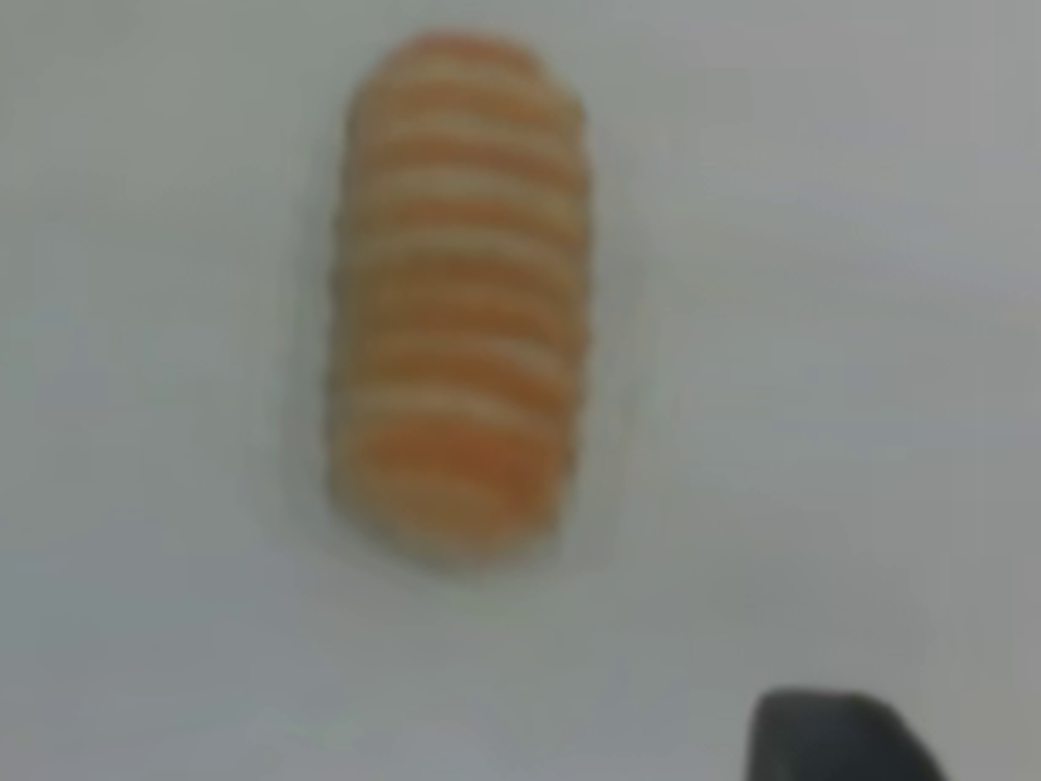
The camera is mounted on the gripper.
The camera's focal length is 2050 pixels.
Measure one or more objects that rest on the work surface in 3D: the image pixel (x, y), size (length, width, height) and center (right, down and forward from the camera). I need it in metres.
- orange bread roll: [464, 218]; [0.138, 0.060, 0.043]; [-0.015, -0.022, 0.504] m

